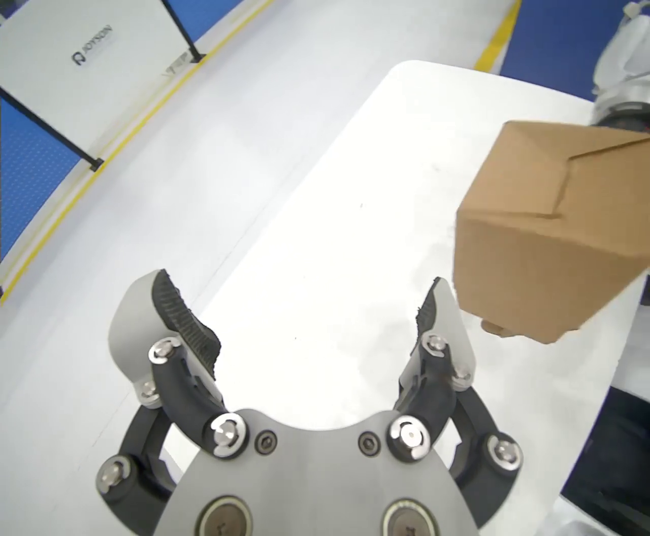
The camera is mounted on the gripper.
What distance separates the table seen at <328, 212> from the camera?
[a] 14.1 centimetres
[b] 48.1 centimetres
[c] 26.0 centimetres
[b]

Work out how far the table seen at <328, 212> is from the spot at <278, 130>.
[a] 144.3 centimetres
[b] 88.9 centimetres
[a]

Depth check: which is nearer the camera, the spot at <538, 224> or the spot at <247, 41>?
[a] the spot at <538, 224>
[b] the spot at <247, 41>
[a]

What's the distance to the spot at <246, 360> from the camera position?
[a] 41.6 centimetres
[b] 77.9 centimetres
[a]

Please report the distance between the lens and the spot at <142, 478>.
[a] 6.2 centimetres
[b] 1.5 centimetres
[c] 3.8 centimetres
[d] 2.4 centimetres
[a]

